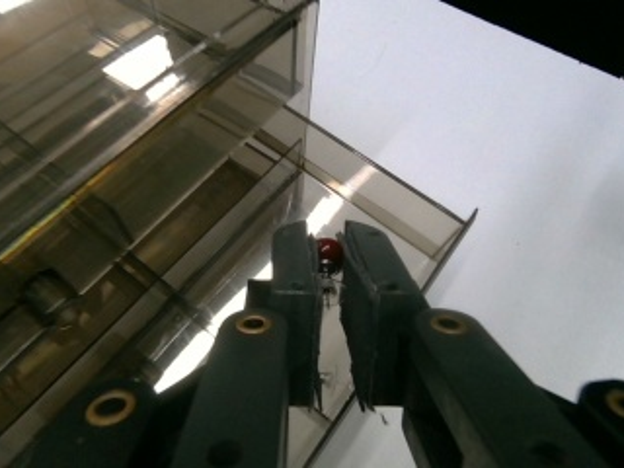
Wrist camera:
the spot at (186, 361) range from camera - 163 mm.
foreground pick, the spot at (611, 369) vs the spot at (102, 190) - The spot at (102, 190).
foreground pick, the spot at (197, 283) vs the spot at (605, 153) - The spot at (197, 283).
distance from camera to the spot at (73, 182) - 83 mm.
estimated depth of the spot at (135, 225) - 106 mm.
